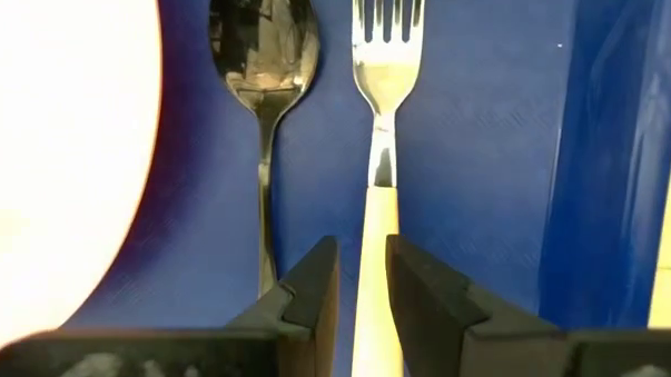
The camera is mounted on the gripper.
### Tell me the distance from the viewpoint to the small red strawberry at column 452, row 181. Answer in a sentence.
I can't answer that: there isn't a small red strawberry in the photo.

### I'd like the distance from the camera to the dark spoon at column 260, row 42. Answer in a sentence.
The depth is 12.0cm.

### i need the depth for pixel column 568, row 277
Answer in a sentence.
That's 11.5cm.

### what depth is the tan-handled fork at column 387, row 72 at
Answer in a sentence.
Its depth is about 12.0cm.

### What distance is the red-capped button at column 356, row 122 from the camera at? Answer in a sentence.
I can't find the red-capped button in this picture.

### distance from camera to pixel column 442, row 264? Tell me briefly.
Maybe 8.2cm.

